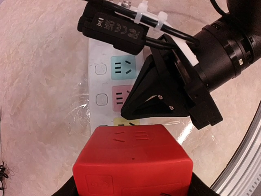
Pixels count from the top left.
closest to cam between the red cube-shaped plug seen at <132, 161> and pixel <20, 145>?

The red cube-shaped plug seen at <132, 161> is nearer the lens.

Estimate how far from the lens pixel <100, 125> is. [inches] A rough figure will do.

About 7 inches from the camera.

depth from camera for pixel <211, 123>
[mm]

I'd estimate 115 millimetres.

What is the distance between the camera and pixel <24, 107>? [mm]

Maybe 214 millimetres.

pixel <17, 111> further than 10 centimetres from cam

Yes.

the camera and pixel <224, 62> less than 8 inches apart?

Yes.

